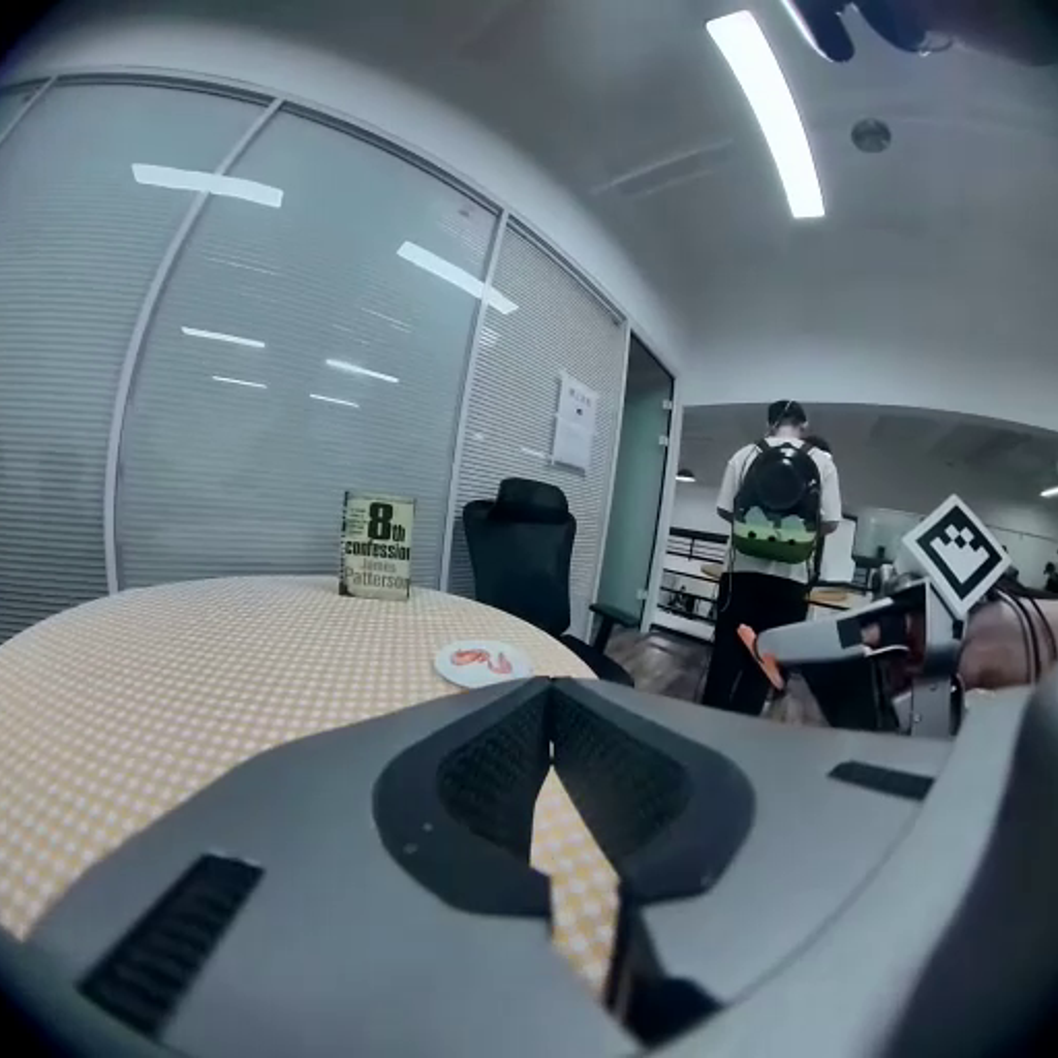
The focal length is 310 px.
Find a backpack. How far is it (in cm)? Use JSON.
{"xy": [775, 505], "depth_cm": 101.4}
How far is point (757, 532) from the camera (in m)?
1.075
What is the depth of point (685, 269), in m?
2.177
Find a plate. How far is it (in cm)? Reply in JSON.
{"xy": [468, 662], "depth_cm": 46.7}
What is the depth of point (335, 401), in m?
0.819
